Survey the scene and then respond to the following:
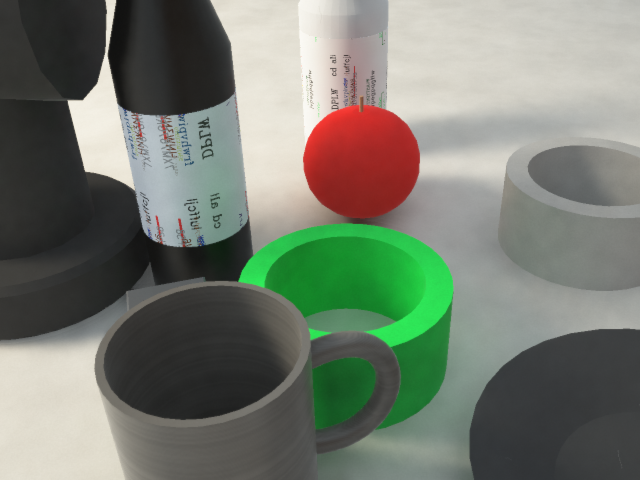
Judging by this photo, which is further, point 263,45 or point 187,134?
point 263,45

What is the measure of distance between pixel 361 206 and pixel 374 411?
180 millimetres

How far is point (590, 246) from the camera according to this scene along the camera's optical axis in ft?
1.228

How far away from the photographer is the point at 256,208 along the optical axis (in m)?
0.478

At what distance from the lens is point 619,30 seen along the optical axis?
0.786 m

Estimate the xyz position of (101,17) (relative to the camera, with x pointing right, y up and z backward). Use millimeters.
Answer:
(-119, 121, -375)

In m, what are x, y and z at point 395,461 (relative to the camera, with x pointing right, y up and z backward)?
(0.032, -0.095, -0.295)

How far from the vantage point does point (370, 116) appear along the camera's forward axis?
43.0cm

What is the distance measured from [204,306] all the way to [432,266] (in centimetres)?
11.8

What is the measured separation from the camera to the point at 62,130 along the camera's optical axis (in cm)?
36.5

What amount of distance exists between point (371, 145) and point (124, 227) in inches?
6.05

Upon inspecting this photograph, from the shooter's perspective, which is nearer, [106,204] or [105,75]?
[106,204]

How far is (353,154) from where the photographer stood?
417 mm

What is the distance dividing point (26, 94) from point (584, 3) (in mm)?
774

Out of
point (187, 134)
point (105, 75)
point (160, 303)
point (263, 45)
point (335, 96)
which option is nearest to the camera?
point (160, 303)

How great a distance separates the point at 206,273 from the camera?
1.242 ft

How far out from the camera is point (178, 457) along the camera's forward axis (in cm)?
21.4
